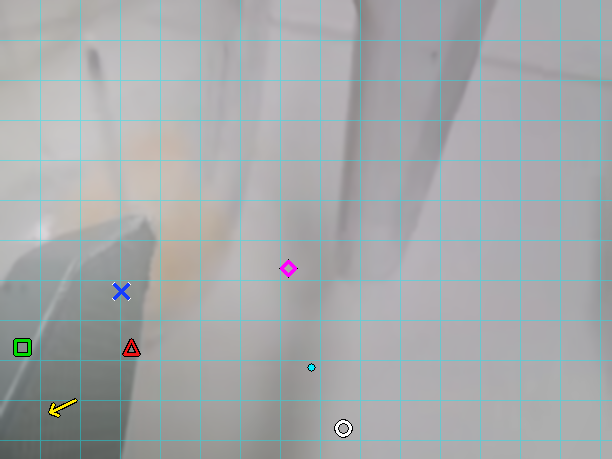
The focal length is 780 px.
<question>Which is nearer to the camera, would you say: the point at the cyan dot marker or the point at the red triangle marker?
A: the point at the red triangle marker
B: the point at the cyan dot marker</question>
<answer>A: the point at the red triangle marker</answer>
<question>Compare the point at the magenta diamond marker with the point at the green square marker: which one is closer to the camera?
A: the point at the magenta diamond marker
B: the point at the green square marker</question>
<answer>B: the point at the green square marker</answer>
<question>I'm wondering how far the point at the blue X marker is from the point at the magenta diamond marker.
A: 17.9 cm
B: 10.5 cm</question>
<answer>A: 17.9 cm</answer>
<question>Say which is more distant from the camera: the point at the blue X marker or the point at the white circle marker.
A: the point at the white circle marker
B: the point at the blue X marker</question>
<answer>A: the point at the white circle marker</answer>
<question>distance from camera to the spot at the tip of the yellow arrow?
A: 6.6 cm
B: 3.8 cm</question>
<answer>A: 6.6 cm</answer>
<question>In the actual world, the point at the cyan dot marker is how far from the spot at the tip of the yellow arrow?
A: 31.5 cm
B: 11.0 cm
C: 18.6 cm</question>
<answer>C: 18.6 cm</answer>
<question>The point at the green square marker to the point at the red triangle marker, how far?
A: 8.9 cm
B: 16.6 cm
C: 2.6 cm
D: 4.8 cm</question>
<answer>C: 2.6 cm</answer>
